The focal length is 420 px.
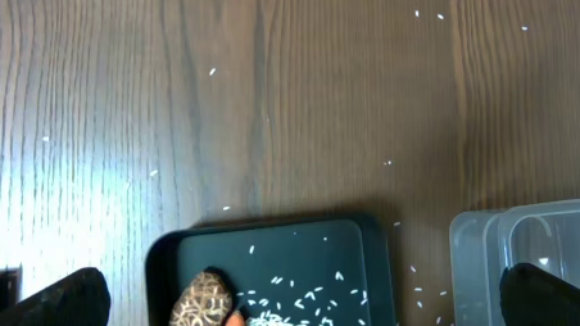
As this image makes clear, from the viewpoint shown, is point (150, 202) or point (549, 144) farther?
point (549, 144)

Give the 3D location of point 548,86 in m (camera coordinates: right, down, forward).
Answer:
(0.264, -0.078, 0.409)

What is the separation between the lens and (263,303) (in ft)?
1.184

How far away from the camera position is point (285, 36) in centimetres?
38.0

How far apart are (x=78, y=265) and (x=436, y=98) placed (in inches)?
13.72

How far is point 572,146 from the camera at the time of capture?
16.09 inches

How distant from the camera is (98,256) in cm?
35.1

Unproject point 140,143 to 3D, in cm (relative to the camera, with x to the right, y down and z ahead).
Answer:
(-12.7, -1.7, 36.0)

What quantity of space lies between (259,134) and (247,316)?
0.155 m

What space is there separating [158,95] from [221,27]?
83 mm

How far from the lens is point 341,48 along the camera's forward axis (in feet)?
1.265

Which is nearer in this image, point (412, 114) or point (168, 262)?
point (168, 262)

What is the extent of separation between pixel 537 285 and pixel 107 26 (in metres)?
0.377

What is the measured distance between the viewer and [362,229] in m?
0.376

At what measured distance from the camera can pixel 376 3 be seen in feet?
1.286

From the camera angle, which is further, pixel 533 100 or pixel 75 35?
pixel 533 100

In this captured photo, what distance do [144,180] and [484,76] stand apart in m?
0.334

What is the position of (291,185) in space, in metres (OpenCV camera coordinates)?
(0.002, 0.020, 0.373)

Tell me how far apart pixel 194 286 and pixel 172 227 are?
2.10 inches

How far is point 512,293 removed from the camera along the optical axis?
9.2 cm

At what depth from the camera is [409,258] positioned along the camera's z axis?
38.2cm
